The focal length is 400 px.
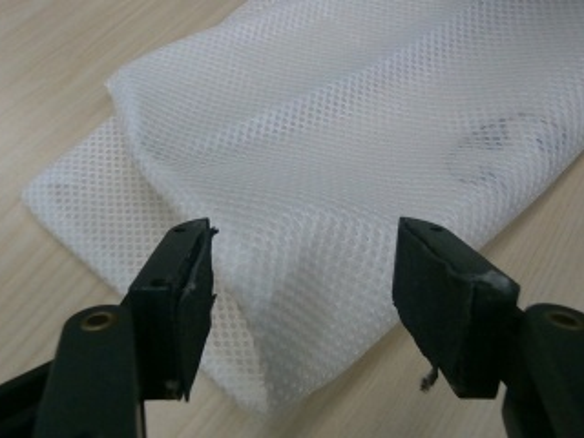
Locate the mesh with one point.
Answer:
(360, 137)

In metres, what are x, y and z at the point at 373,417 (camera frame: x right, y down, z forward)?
(0.032, 0.078, 0.157)

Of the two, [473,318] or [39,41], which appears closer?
[473,318]

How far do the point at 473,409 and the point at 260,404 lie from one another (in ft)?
0.28

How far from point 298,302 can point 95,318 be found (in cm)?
8.1

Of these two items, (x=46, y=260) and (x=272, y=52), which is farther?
(x=272, y=52)

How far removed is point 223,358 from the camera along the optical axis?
16.1 cm

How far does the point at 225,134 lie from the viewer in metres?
0.20

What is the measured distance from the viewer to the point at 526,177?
0.622 ft

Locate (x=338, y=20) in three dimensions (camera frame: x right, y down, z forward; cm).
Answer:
(2.8, -12.0, 24.0)

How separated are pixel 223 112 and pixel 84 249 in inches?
3.85

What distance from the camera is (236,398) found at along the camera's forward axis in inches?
6.18

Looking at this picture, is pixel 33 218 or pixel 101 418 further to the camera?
pixel 33 218

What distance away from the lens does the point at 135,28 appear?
9.93 inches

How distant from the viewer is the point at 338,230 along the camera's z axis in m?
0.14

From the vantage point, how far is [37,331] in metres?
0.17

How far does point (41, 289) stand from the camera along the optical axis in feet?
0.58

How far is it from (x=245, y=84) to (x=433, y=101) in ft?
0.34
